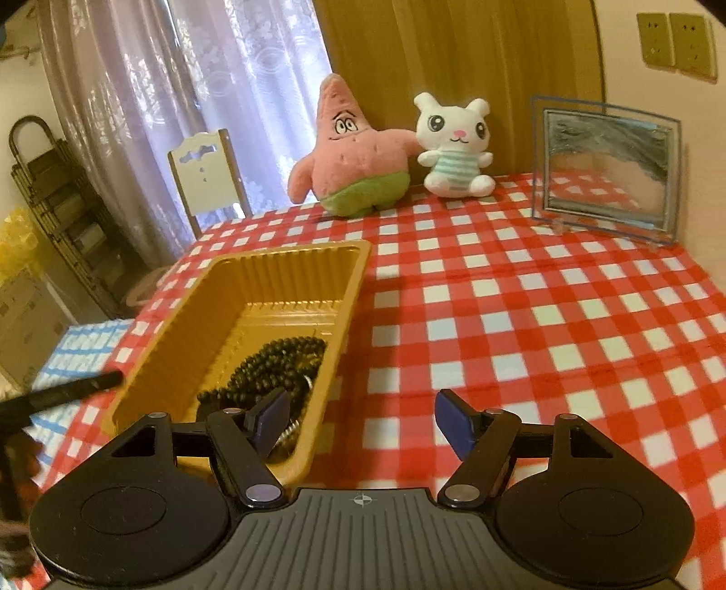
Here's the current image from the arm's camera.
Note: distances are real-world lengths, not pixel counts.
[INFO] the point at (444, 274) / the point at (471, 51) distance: 41.5 cm
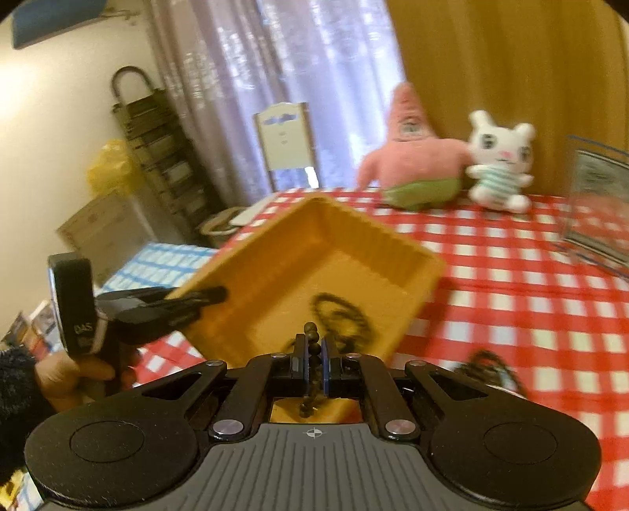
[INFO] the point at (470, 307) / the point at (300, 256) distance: 24.0 cm
